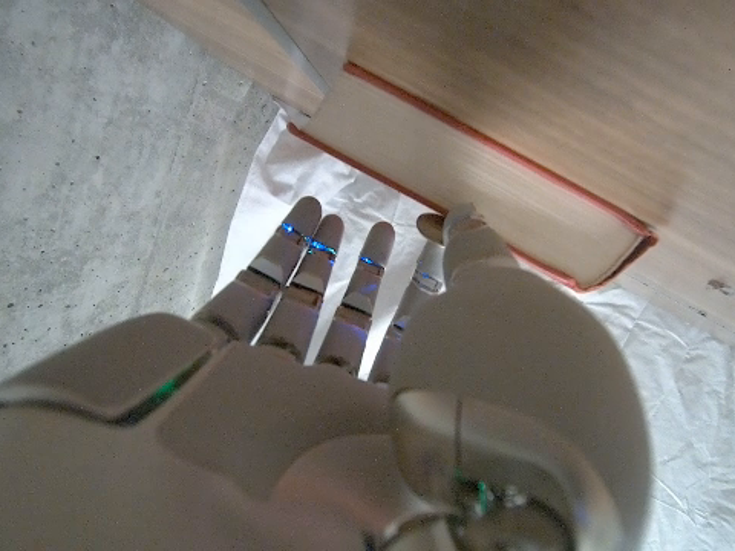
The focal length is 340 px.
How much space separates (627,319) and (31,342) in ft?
3.04

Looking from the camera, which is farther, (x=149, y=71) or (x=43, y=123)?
(x=149, y=71)

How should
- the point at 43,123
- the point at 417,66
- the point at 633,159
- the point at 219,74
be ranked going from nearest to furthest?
the point at 633,159 → the point at 417,66 → the point at 43,123 → the point at 219,74

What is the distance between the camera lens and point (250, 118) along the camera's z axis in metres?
0.65

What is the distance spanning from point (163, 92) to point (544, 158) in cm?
46.8

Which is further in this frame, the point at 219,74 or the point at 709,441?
the point at 709,441

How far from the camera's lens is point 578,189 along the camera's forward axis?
143 mm

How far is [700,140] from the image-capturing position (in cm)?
6.8

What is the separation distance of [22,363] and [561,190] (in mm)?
569

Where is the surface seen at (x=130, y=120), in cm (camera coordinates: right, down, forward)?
(-26.9, -16.4, 40.5)

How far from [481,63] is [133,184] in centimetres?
49.2

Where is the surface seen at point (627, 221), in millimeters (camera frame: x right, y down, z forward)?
(113, -22, 142)

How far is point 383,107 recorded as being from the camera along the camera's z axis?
0.15 metres

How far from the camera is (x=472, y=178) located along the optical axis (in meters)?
0.15

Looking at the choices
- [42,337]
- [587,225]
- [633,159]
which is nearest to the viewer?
[633,159]

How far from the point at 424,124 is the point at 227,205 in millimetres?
643

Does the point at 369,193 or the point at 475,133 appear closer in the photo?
the point at 475,133

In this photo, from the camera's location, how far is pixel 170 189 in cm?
52.5

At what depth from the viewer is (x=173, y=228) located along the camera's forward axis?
57.3 cm

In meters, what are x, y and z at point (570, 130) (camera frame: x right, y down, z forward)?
(0.059, -0.039, 0.097)

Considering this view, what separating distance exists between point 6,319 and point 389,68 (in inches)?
18.30

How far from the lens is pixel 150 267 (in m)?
0.56

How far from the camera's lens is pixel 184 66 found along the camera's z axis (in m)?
0.44
